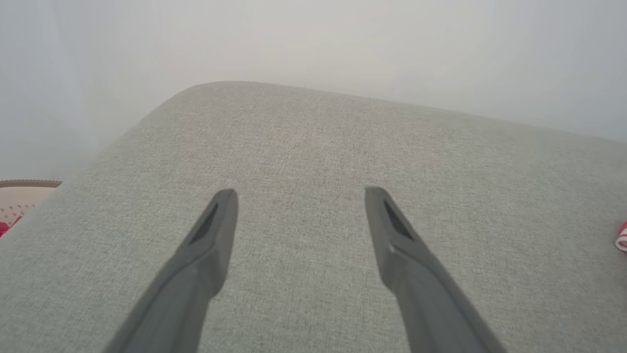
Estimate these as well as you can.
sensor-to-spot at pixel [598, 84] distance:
0.528 metres
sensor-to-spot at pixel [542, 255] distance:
0.234 metres
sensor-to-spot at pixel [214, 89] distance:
0.434 metres
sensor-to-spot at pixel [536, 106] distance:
0.562 metres
